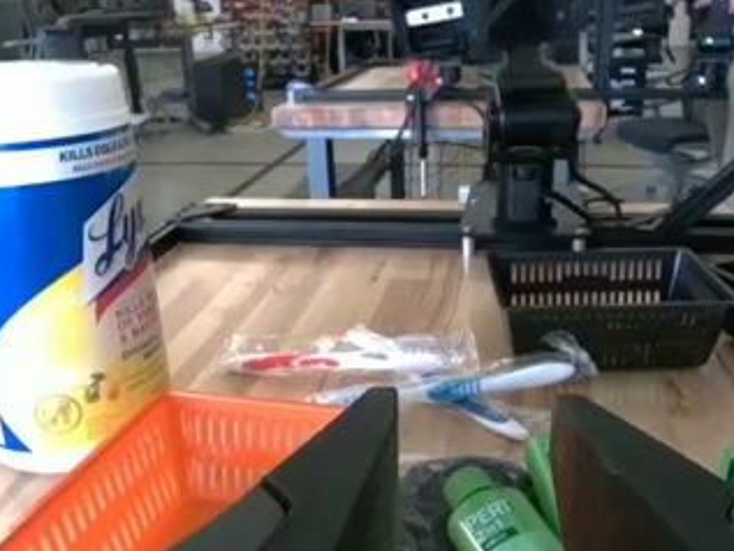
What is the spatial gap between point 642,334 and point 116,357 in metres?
0.322

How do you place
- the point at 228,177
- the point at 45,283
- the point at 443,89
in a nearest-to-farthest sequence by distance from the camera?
the point at 45,283 → the point at 443,89 → the point at 228,177

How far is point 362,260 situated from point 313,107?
1.140 metres

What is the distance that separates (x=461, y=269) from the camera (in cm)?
69.1

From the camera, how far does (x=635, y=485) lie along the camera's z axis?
7.4 cm

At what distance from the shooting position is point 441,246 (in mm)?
758

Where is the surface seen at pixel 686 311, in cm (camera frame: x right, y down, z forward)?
(20.4, 2.3, 46.8)

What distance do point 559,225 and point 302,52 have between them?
4.282 meters

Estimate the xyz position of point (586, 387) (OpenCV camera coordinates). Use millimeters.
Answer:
(143, 73, 477)

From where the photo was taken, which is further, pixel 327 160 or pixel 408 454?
pixel 327 160

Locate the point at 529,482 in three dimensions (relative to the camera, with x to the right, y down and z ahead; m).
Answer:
(0.081, 0.103, 0.366)

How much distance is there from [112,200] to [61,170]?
3.1cm

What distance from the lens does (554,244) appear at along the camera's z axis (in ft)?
2.262

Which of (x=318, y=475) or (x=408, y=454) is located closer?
(x=318, y=475)

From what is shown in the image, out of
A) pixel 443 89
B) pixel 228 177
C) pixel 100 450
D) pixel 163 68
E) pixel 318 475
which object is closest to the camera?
pixel 318 475

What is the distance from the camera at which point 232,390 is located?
50.1cm

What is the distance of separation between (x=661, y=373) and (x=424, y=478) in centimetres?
20.5

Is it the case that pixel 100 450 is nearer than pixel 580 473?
No

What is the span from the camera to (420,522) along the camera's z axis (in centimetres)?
34.9

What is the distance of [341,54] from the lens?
15.384ft

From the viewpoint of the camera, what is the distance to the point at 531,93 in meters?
0.690

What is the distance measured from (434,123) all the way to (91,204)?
1.414 meters

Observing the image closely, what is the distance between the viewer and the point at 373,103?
1772 millimetres
